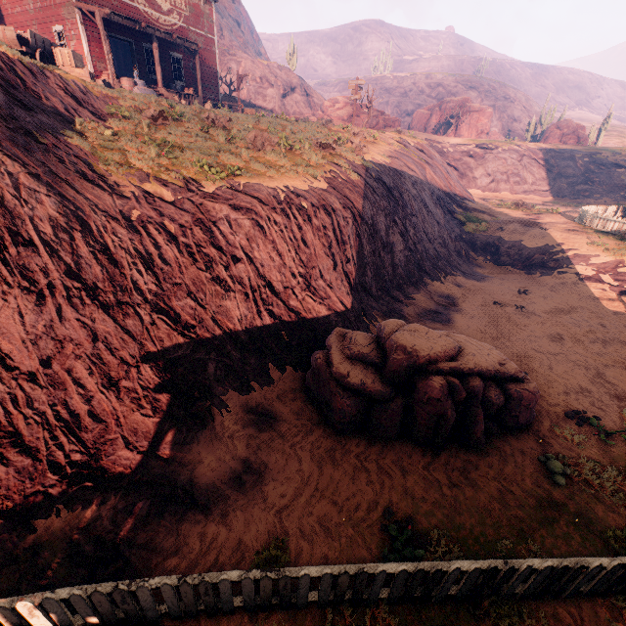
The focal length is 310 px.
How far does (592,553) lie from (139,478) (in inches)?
315

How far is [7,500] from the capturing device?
5070 mm

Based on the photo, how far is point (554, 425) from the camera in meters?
7.75

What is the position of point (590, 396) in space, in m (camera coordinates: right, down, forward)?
(7.79, 2.35, 8.79)

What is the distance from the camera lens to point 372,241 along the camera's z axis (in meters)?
12.6

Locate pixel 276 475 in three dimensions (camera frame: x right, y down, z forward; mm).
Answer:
(-725, 3217, 6184)

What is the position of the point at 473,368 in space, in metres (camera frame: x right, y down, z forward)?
(3.55, 1.22, 6.90)

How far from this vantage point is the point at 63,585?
451 centimetres

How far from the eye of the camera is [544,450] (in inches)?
280

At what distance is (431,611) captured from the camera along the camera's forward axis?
14.7 feet

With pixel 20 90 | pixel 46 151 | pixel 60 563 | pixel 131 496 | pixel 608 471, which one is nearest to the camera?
pixel 60 563

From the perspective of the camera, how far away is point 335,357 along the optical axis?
720cm

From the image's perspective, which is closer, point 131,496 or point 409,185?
point 131,496

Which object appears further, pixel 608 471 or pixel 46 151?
pixel 46 151

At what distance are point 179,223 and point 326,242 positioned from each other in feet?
15.1

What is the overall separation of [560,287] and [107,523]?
1925 centimetres

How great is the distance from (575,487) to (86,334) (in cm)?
1030

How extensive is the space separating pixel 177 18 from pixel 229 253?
2213cm

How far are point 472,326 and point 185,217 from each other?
10.7 meters

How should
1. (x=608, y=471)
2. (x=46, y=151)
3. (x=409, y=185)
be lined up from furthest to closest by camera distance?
(x=409, y=185), (x=46, y=151), (x=608, y=471)

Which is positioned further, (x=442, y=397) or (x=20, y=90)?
(x=20, y=90)

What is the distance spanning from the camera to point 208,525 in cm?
532

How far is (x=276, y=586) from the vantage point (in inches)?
183
